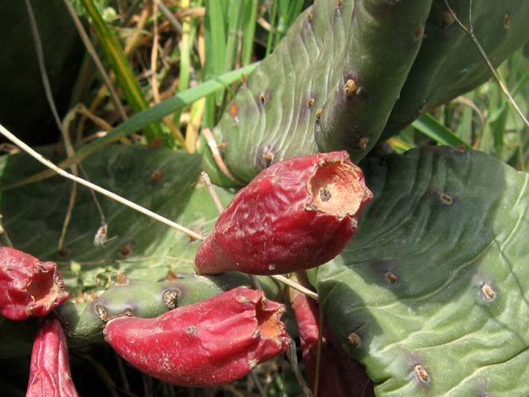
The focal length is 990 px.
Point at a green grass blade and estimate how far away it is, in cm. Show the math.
Location: (166, 110)
Edges: (66, 161), (256, 63)
Size in pixels = sqrt((256 - 66)^2 + (161 - 63)^2) = 214 px
Actual size: about 4.9 cm
Distance from the camera = focal length * actual size / size in pixels = 990 * 4.9 / 214 = 22.7 cm
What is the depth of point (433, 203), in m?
0.19
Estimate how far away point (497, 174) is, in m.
0.19
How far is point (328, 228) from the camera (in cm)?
15.1
